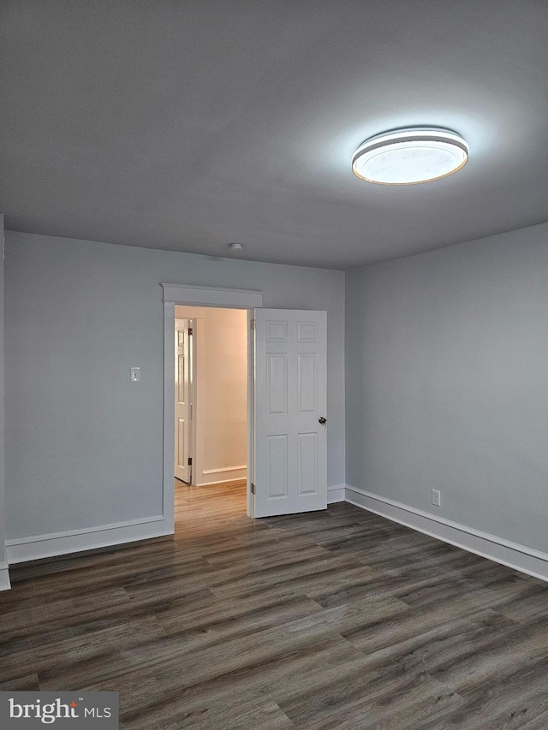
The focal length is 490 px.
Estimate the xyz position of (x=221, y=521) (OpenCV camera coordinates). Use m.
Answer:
(-0.51, 1.50, 4.73)

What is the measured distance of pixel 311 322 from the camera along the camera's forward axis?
503 cm

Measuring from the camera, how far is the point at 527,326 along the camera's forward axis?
11.8 ft

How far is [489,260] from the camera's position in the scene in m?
3.85

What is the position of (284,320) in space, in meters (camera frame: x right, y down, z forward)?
(0.11, -0.44, 4.90)

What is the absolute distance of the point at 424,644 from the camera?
8.71 ft

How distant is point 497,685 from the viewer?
7.60 ft

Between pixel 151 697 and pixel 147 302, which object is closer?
pixel 151 697

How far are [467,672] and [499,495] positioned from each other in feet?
5.39

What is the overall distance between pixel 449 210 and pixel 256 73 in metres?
1.94

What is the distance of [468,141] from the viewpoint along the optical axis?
2.15 m

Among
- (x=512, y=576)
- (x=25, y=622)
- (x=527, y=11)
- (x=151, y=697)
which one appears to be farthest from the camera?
(x=512, y=576)

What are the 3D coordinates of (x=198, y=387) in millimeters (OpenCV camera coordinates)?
(-950, 279, 6176)

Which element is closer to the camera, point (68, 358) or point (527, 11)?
point (527, 11)

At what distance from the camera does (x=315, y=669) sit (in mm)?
2438

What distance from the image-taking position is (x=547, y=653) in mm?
2576

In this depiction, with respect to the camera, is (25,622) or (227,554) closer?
(25,622)

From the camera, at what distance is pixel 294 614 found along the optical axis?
297cm

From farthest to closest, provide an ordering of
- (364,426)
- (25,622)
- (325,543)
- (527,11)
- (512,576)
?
(364,426) > (325,543) > (512,576) > (25,622) > (527,11)

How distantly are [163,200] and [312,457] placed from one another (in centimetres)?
302

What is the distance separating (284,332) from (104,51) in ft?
11.5

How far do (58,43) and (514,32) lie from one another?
135 cm

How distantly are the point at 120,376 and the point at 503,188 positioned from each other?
3.14 metres
